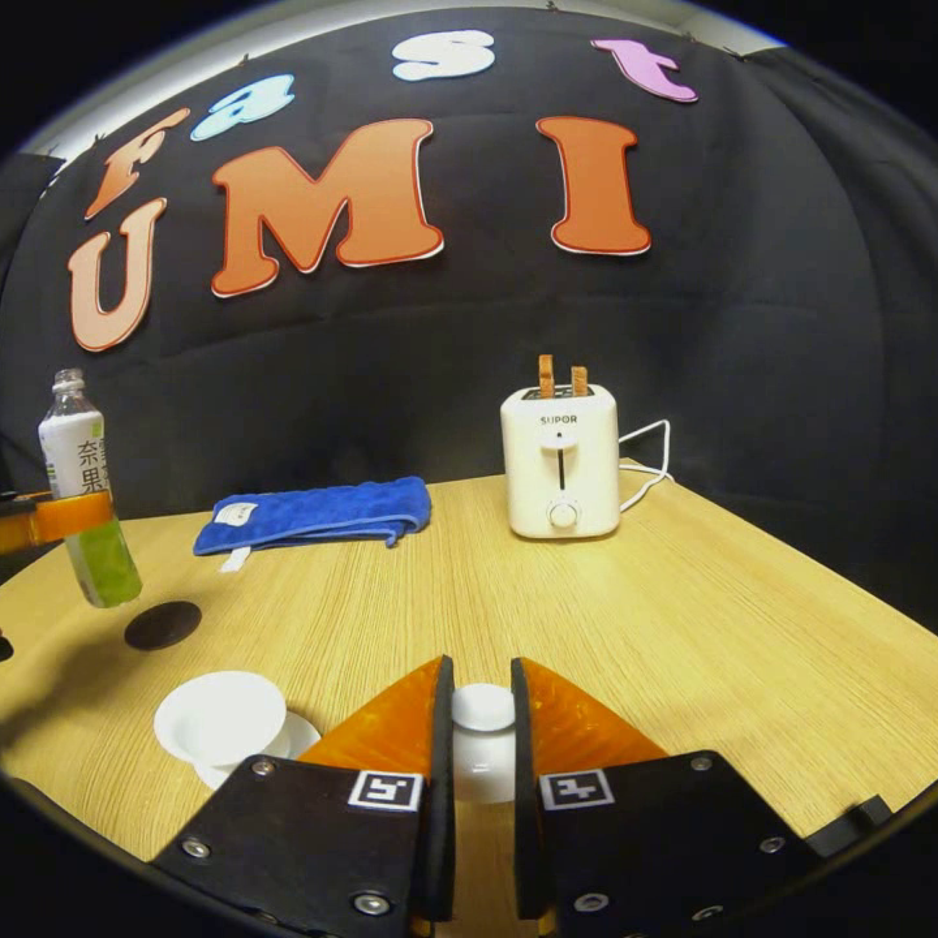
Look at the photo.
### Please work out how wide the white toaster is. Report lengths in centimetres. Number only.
12.0

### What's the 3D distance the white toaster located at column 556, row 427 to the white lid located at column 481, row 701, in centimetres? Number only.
33.0

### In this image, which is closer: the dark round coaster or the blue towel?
dark round coaster

